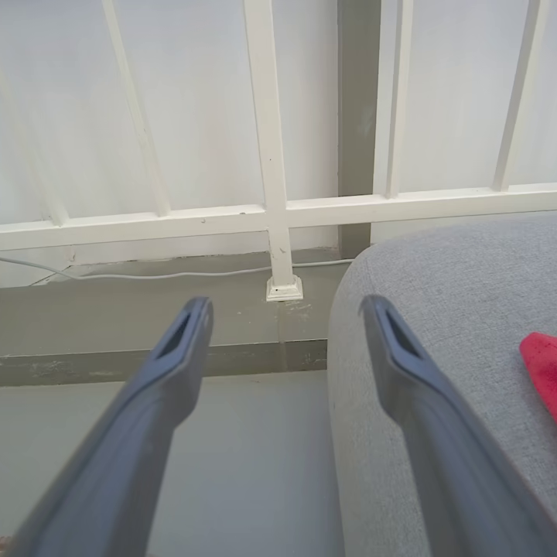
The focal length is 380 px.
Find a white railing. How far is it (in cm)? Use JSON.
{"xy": [282, 215], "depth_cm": 67.2}
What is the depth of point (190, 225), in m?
0.678
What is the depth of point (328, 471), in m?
0.528
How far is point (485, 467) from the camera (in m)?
0.061
